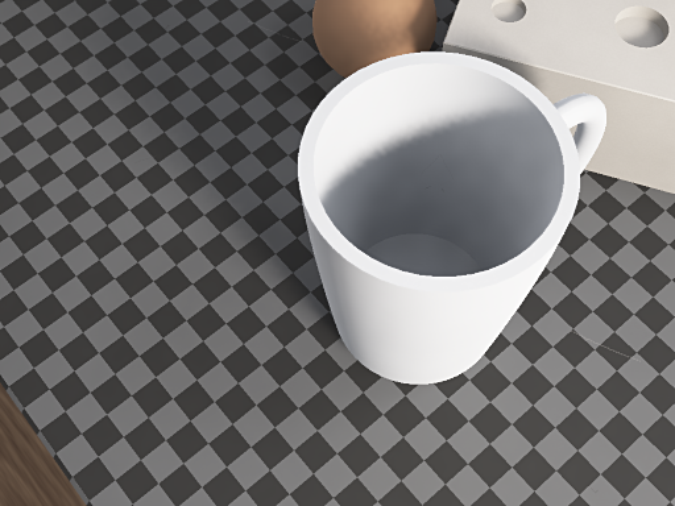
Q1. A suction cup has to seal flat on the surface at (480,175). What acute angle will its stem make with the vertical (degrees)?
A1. 85

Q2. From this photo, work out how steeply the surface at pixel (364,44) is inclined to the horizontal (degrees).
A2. 62

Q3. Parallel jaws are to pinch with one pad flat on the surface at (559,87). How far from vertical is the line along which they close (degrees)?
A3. 90

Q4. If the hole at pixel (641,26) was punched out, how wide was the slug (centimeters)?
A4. 2.2

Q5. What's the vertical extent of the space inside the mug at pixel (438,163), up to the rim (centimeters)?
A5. 10.5

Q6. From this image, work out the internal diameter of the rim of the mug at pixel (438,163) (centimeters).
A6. 7.7

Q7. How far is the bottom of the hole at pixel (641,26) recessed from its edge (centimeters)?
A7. 0.6

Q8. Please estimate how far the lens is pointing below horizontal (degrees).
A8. 64

